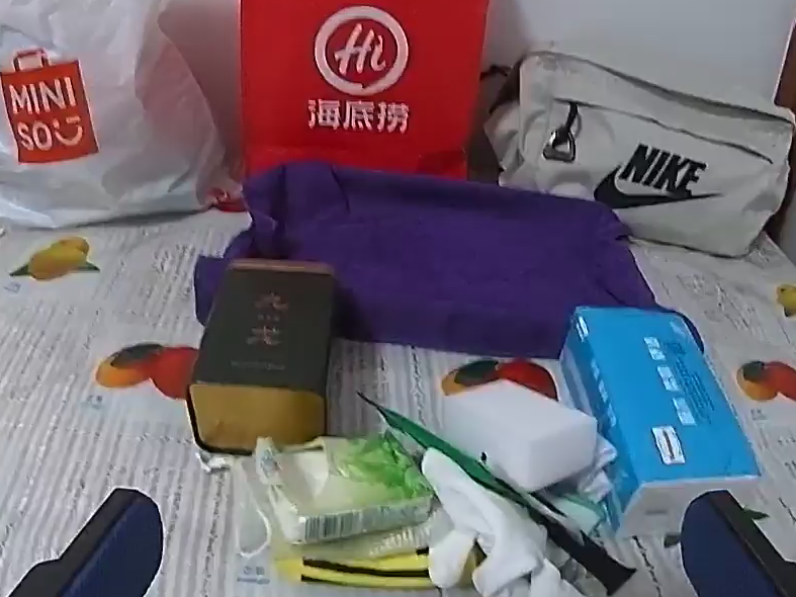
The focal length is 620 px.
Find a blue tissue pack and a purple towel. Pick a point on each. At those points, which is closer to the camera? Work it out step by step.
Blue tissue pack: at (638, 370), depth: about 37.8 cm
Purple towel: at (447, 265), depth: about 54.5 cm
Compare the depths: 37.8 < 54.5
Closer: blue tissue pack
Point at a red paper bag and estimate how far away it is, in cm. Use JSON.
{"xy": [358, 22], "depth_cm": 51.5}
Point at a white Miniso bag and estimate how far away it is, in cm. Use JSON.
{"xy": [88, 114], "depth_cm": 44.1}
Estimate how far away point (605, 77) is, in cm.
58.9
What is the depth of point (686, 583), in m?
0.318
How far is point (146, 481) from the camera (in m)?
0.335
